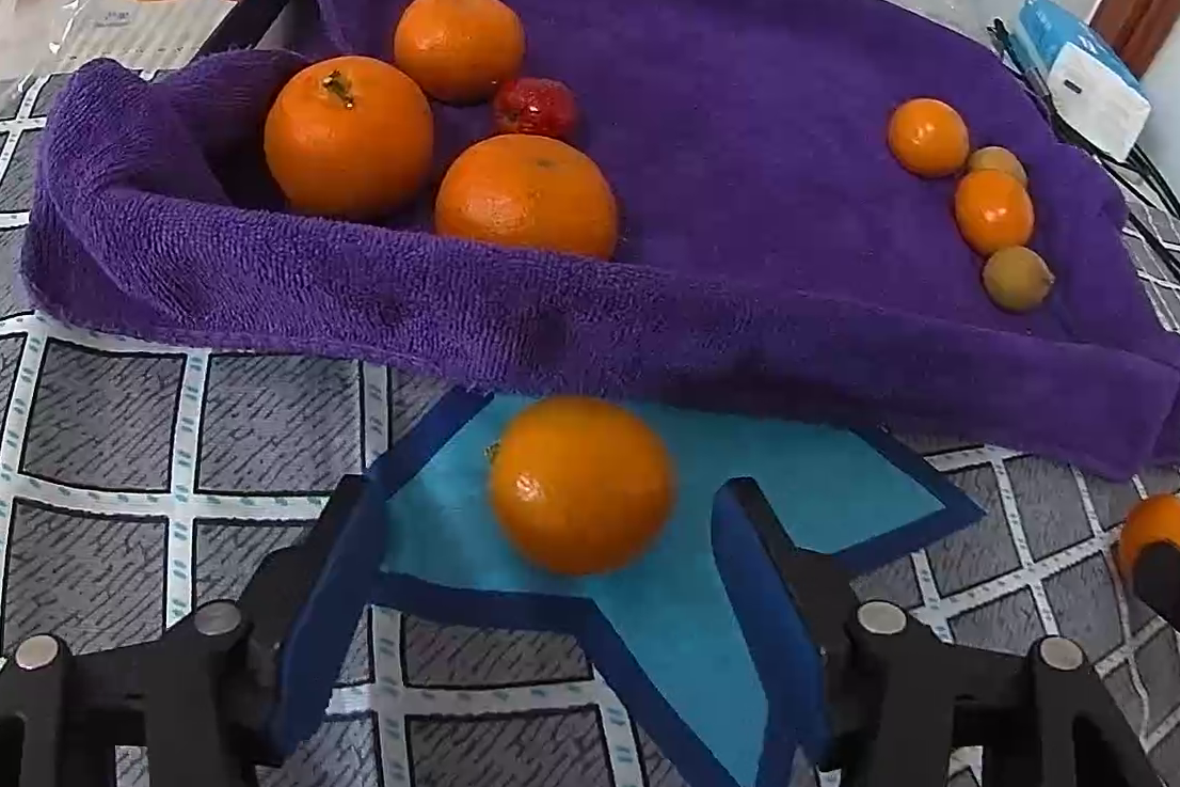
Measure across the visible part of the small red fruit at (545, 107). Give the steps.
Physical span ≈ 2.4 cm
Opposite edges: (492, 102), (578, 111)
Span in pixels = sqrt((578 - 492)^2 + (111 - 102)^2) = 86 px
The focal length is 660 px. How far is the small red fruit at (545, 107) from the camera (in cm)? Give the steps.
Depth = focal length * physical span / span in pixels = 660 * 2.4 / 86 = 18.4 cm
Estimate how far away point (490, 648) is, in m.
0.111
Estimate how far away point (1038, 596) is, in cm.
13.4
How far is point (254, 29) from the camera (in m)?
0.169
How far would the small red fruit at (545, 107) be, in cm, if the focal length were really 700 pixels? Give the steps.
Depth = focal length * physical span / span in pixels = 700 * 2.4 / 86 = 19.5 cm
